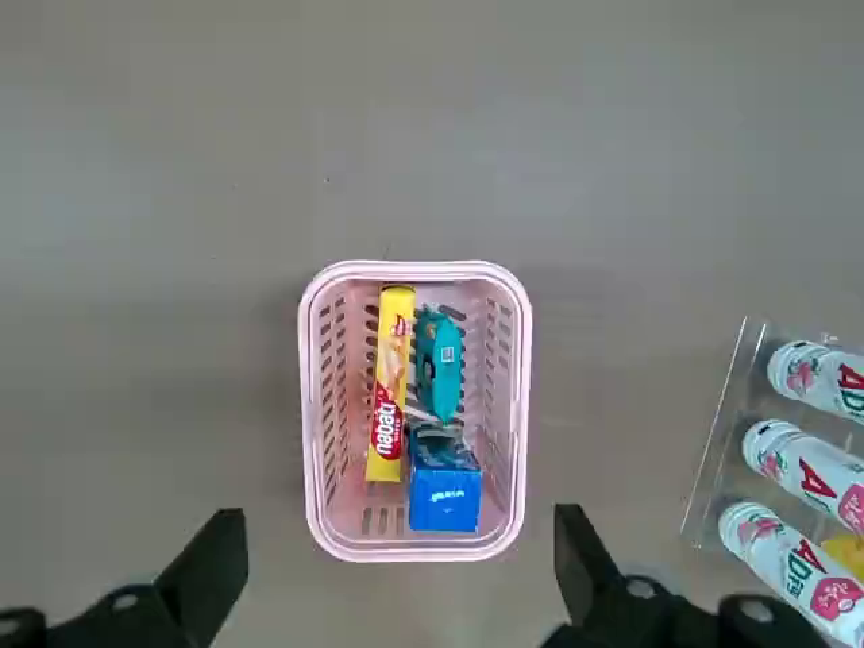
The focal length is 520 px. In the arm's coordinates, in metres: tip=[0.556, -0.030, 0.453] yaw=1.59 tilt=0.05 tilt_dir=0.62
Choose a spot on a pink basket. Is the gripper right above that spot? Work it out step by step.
Pink basket: at (313, 447)
Going straight down, the gripper lands at: (417, 314)
Offset right in the picture ≈ -0.092 m
Offset up in the picture ≈ -0.098 m
Picture right, in the arm's axes = (cos(yaw), sin(yaw)) = (cos(1.59), sin(1.59)) = (-0.019, 1.000)
Picture up, in the arm's axes = (-sin(yaw), cos(yaw)) = (-1.000, -0.019)
Move = offset right * picture right + offset up * picture up = -0.092 * (-0.019, 1.000) + (-0.098) * (-1.000, -0.019) = (0.100, -0.090) m
New position = tip + move = (0.556, -0.030) + (0.100, -0.090) = (0.656, -0.120) m
Distance to move = sqrt(0.100^2 + (-0.090)^2) = 0.135 m
Lined up (within 0.02 m)? 0.135 >= 0.02, so no
